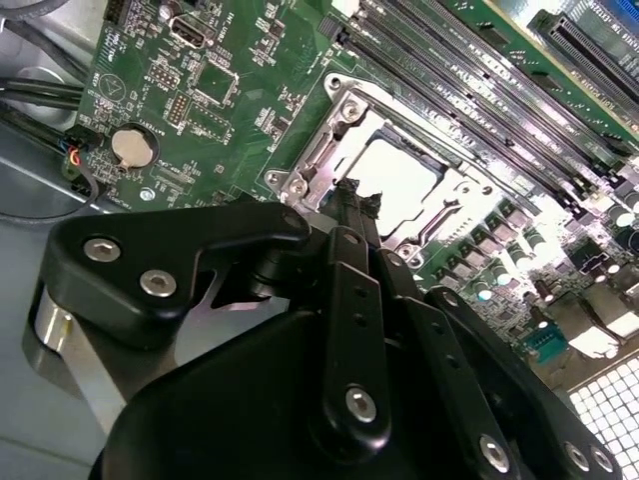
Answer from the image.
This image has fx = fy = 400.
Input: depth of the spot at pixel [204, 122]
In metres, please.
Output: 0.189 metres
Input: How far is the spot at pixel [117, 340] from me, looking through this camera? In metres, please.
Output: 0.070 metres
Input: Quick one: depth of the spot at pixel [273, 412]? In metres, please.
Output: 0.063 metres
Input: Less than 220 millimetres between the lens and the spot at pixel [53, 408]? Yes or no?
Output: yes
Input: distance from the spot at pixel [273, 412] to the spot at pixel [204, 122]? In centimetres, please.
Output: 15.8 centimetres
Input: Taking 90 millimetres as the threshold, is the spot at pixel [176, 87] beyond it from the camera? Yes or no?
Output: yes
